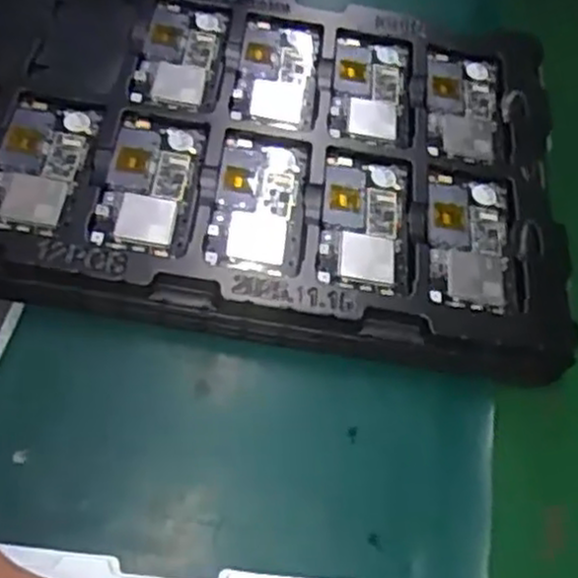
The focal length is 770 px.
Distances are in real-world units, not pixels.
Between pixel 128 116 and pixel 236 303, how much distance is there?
0.607 feet

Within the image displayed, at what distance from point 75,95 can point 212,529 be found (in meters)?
0.343

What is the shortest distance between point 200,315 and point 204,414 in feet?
0.228

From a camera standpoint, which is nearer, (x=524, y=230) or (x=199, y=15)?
(x=524, y=230)

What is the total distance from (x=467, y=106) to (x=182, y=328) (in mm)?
318

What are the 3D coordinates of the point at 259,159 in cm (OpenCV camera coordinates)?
(-2.3, -10.3, 60.7)

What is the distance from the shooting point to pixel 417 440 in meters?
0.553

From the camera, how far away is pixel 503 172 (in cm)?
62.8

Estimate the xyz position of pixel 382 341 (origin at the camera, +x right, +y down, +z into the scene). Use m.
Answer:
(0.066, 0.037, 0.561)

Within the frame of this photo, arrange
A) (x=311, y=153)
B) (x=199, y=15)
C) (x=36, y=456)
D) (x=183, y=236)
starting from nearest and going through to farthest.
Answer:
1. (x=36, y=456)
2. (x=183, y=236)
3. (x=311, y=153)
4. (x=199, y=15)

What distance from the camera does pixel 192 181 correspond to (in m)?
0.584

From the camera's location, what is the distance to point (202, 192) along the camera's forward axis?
22.82 inches

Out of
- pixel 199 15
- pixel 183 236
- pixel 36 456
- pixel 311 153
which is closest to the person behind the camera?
pixel 36 456

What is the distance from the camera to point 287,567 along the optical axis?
49.8cm

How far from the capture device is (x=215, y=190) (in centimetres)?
58.2

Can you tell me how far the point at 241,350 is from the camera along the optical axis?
56.9 cm

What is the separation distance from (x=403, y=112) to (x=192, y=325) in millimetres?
261

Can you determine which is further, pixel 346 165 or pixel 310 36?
pixel 310 36

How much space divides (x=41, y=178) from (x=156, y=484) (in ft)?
0.774

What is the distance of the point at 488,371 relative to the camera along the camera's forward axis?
1.885ft

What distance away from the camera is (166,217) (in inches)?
22.06

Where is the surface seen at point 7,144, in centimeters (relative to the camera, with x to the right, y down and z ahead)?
(-21.5, -11.0, 57.5)

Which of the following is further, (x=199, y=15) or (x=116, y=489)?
(x=199, y=15)
